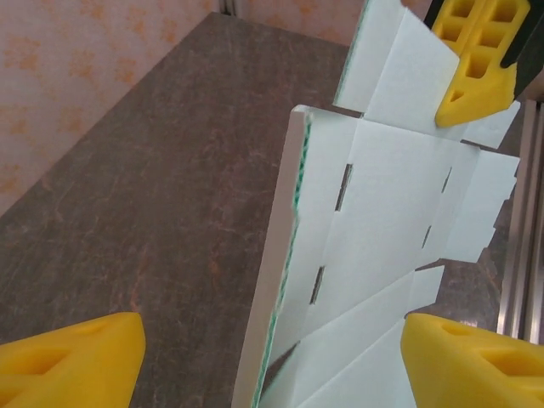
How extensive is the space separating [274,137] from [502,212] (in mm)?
374

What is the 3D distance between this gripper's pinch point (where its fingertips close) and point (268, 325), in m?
0.028

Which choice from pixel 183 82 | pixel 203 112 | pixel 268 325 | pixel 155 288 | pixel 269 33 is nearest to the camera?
pixel 268 325

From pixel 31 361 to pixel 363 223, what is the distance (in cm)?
13.2

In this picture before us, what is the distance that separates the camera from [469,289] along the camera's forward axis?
437mm

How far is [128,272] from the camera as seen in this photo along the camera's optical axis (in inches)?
18.14

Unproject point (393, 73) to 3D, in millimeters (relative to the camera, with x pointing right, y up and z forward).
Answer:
(48, 50, 126)

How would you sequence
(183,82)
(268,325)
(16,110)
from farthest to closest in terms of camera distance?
(183,82) > (16,110) > (268,325)

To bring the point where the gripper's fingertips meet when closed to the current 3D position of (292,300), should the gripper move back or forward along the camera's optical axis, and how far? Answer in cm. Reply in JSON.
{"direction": "forward", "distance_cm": 3.9}

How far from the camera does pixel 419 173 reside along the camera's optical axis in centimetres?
18.9

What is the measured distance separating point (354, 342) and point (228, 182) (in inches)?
14.83

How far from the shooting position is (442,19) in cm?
17.0

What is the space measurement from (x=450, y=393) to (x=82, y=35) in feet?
2.148

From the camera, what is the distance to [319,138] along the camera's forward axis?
0.108 metres

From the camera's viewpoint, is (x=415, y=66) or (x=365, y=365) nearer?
(x=415, y=66)

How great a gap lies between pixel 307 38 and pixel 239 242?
0.509 metres

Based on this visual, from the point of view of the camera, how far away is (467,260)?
296mm

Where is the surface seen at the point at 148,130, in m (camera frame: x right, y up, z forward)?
(-0.215, 0.134, 0.601)

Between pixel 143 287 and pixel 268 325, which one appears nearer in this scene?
pixel 268 325

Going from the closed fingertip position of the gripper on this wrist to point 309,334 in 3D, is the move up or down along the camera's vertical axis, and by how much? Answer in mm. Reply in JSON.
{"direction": "down", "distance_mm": 26}

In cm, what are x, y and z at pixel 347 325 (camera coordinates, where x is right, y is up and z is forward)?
(4.4, -6.7, 18.6)

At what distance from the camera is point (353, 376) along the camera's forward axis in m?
0.208

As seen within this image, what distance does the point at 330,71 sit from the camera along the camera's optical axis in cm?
67.6

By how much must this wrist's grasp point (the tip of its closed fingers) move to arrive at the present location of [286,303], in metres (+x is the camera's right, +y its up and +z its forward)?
(0.006, -0.004, 0.036)

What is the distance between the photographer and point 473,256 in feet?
0.967

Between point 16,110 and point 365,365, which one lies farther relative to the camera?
point 16,110

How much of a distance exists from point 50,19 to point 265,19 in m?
0.501
